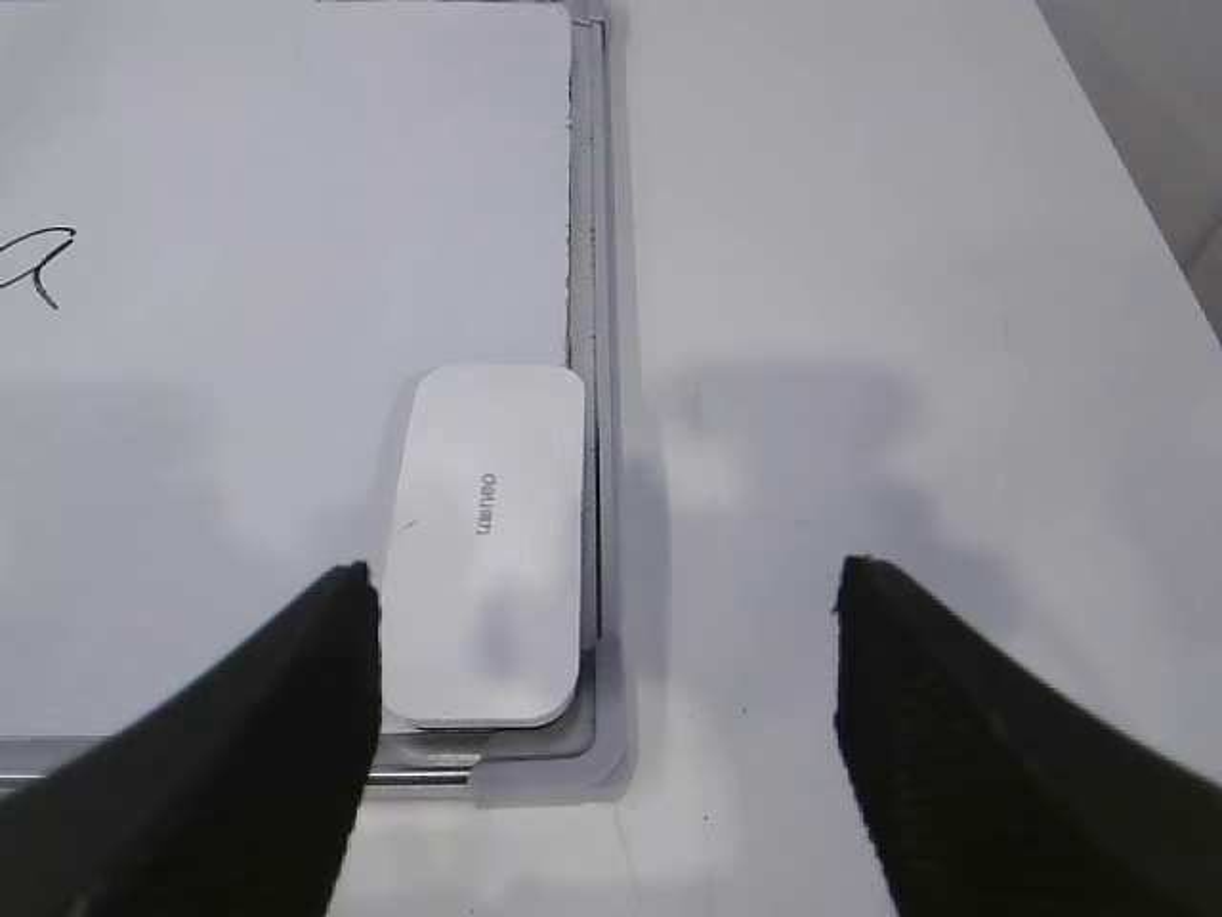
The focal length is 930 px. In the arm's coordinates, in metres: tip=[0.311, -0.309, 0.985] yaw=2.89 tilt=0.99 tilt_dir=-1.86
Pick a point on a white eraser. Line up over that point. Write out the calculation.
White eraser: pixel (487, 545)
Going straight down, the gripper lands at: (558, 851)
Offset right in the picture ≈ -0.024 m
Offset up in the picture ≈ 0.083 m
Picture right, in the arm's axes = (cos(yaw), sin(yaw)) = (cos(2.89), sin(2.89)) = (-0.969, 0.249)
Picture up, in the arm's axes = (-sin(yaw), cos(yaw)) = (-0.249, -0.969)
Move = offset right × picture right + offset up × picture up = -0.024 × (-0.969, 0.249) + 0.083 × (-0.249, -0.969) = (0.003, -0.086) m
New position = tip + move = (0.311, -0.309) + (0.003, -0.086) = (0.314, -0.395) m
Length of the move = √(0.003² + (-0.086)²) = 0.086 m
Lined up before the move (within 0.02 m)? 0.086 ≥ 0.02, so no
